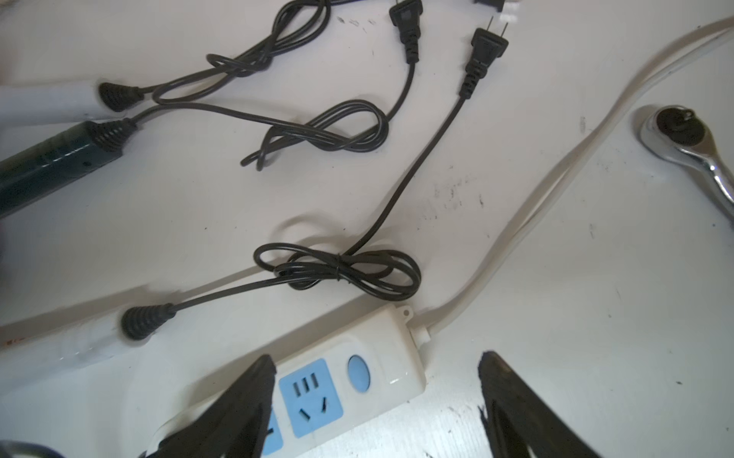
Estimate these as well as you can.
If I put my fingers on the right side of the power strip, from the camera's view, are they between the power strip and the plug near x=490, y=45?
yes
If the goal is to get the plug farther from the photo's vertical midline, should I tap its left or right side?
left
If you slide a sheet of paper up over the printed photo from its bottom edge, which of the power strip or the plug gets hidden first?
the power strip
